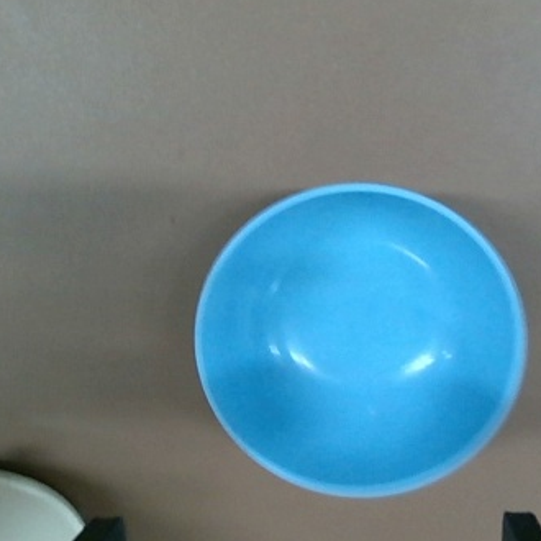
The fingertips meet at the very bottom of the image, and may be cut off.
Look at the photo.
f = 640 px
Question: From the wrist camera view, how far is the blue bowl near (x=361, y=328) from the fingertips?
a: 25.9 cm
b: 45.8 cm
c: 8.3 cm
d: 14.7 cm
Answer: d

